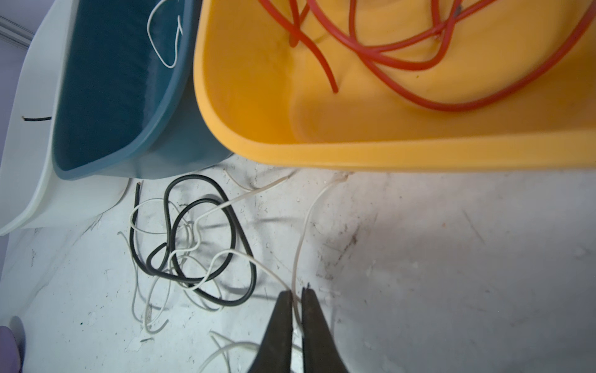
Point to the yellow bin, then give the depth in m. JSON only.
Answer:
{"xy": [354, 154], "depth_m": 0.051}

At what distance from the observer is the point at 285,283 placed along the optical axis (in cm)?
12.4

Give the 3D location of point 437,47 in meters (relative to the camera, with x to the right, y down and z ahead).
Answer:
(0.070, -0.061, 0.102)

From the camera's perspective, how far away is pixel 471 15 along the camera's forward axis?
9.7 cm

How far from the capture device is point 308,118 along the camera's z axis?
0.423ft

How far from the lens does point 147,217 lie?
0.20 meters

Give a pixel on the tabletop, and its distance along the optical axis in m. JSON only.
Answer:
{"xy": [452, 258], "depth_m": 0.090}

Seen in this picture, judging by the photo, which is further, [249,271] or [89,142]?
[89,142]

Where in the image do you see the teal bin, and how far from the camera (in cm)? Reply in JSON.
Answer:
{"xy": [123, 96], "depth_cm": 20.4}

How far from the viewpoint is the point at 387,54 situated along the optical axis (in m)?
0.11

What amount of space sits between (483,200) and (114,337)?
30.1cm

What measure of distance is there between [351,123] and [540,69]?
7.4cm

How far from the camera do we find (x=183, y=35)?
3.72 inches

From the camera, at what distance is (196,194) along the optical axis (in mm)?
173

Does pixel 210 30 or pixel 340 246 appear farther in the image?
pixel 340 246

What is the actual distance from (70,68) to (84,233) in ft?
0.61

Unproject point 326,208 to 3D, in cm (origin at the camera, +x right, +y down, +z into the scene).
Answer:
(1.8, 1.5, 11.9)

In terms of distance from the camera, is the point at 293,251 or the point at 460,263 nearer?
the point at 460,263

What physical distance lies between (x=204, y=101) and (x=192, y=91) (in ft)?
0.09

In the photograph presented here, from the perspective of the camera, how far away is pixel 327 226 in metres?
0.12

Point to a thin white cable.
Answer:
(301, 239)
